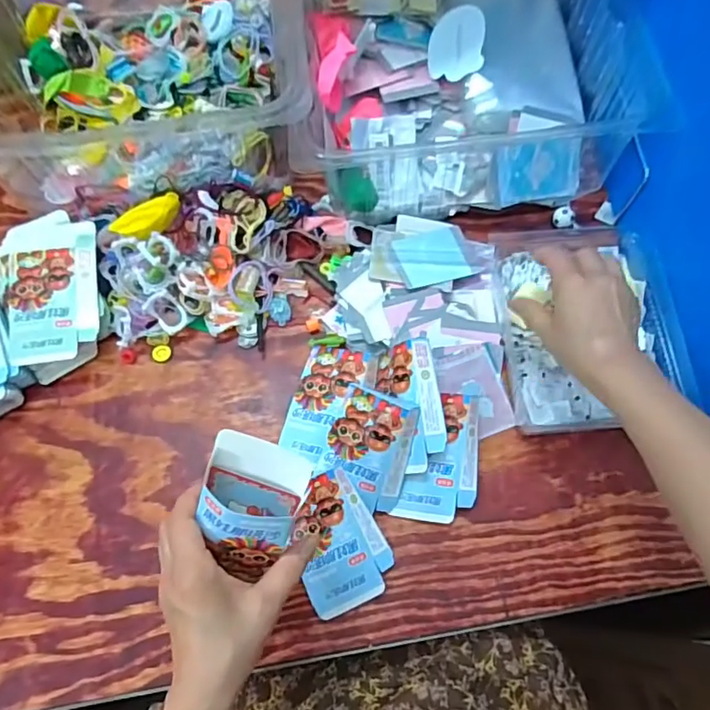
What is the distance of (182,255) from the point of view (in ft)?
1.872

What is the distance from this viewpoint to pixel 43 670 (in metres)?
0.450

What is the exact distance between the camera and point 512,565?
47.0 cm

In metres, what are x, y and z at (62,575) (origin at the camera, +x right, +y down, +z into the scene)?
(-0.268, 0.203, 0.482)

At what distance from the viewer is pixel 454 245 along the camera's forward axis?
602mm

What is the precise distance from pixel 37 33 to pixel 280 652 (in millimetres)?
709

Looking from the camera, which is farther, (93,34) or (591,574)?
(93,34)

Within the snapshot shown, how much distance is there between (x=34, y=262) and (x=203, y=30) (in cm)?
34.3

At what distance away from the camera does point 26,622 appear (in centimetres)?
47.2

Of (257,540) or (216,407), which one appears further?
(216,407)

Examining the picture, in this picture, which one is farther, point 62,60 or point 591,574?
point 62,60

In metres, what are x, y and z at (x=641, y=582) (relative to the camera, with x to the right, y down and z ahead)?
(0.264, 0.210, 0.468)

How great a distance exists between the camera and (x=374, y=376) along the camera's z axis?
20.63 inches

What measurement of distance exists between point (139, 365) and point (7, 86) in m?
0.341

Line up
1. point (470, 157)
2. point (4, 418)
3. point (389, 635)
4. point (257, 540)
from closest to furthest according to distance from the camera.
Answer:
point (257, 540) → point (389, 635) → point (4, 418) → point (470, 157)

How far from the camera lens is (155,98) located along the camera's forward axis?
678mm

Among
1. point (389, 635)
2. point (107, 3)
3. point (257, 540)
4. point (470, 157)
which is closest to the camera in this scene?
point (257, 540)

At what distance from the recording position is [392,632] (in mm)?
454

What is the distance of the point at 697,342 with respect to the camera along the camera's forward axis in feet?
1.609

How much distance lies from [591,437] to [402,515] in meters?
0.209

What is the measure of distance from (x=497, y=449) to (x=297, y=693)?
30.2 cm

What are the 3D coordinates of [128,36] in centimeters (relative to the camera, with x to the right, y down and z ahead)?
(-26.3, -36.5, 69.2)

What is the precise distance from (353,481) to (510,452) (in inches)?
6.30
